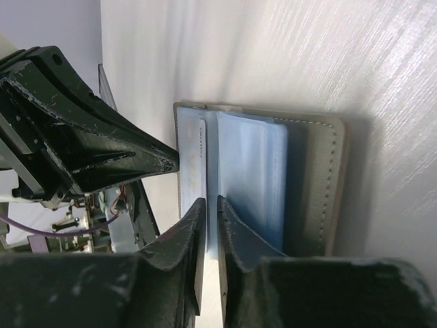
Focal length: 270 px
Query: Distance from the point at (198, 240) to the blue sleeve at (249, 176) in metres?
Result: Estimated: 0.041 m.
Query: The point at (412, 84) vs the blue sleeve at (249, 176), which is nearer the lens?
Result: The point at (412, 84) is nearer.
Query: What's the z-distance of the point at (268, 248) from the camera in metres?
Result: Roughly 0.081 m.
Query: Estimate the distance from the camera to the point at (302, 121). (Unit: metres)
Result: It's roughly 0.098 m from the lens.
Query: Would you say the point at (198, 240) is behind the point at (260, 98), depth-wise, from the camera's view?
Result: No
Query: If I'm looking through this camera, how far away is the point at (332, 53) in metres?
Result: Somewhere near 0.089 m.
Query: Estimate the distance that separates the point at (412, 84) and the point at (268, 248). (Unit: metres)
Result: It's about 0.060 m.
